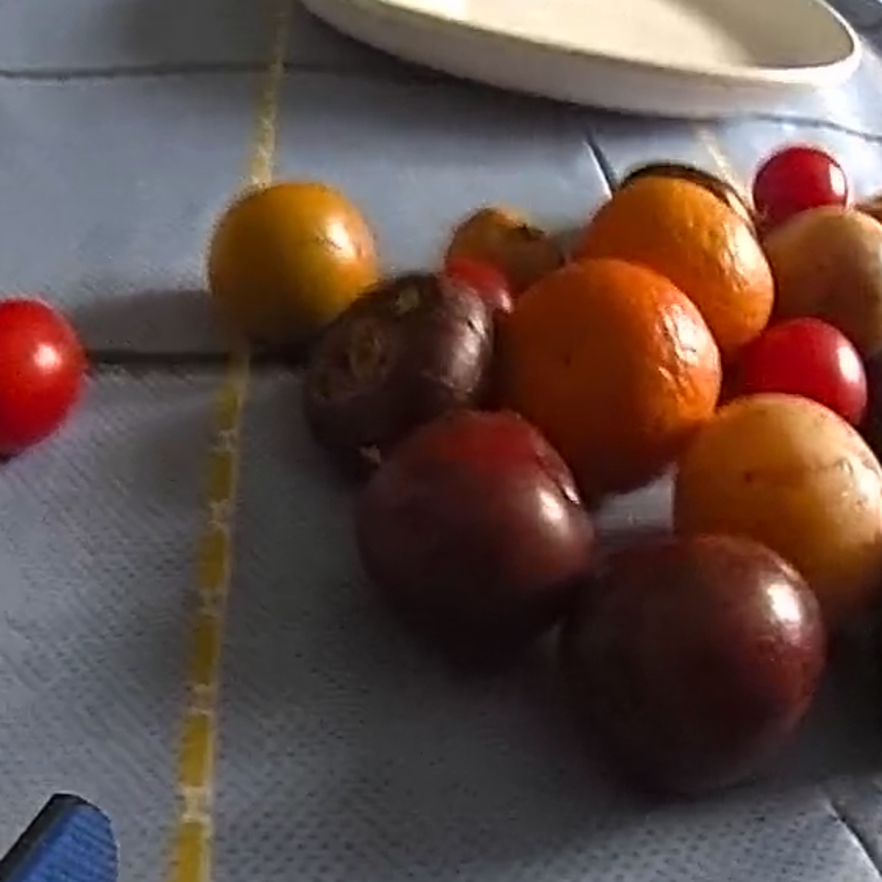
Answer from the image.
<question>Moving a pointer rightward across the image, is the tomato at x=13, y=371 reached after the dark purple fruit at x=690, y=640?</question>
<answer>No</answer>
<question>Sweeping the dark purple fruit at x=690, y=640 closer to the tomato at x=13, y=371: fingers go on which side of the dark purple fruit at x=690, y=640, left or right, in the camera view?</question>
<answer>Right</answer>
